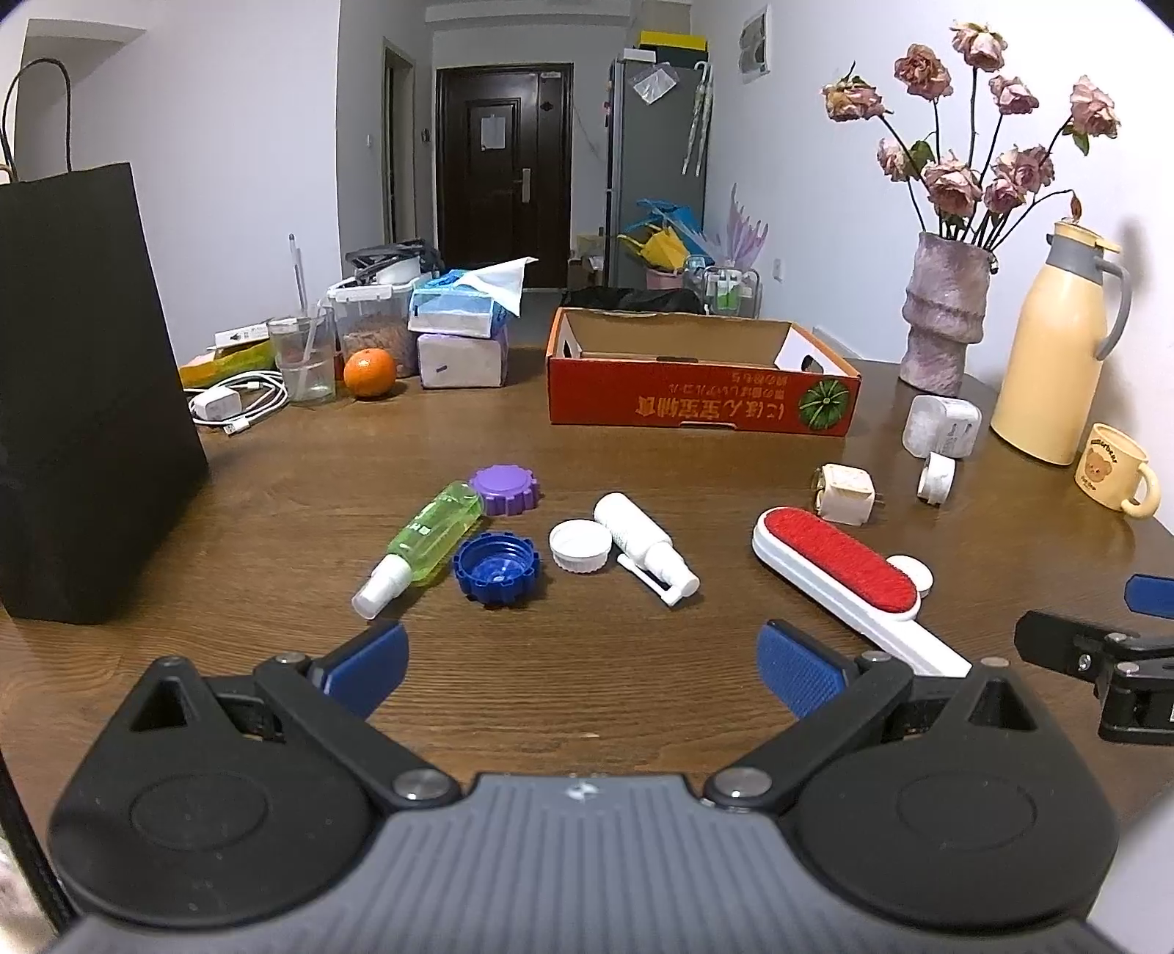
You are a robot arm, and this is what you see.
### Seen through the front of a slide of this image, which side holds the white cap at (389, 581), left or right?
left

### After turning this image 90 degrees to the right, is the white cap at (389, 581) in the bottom or top half?
top

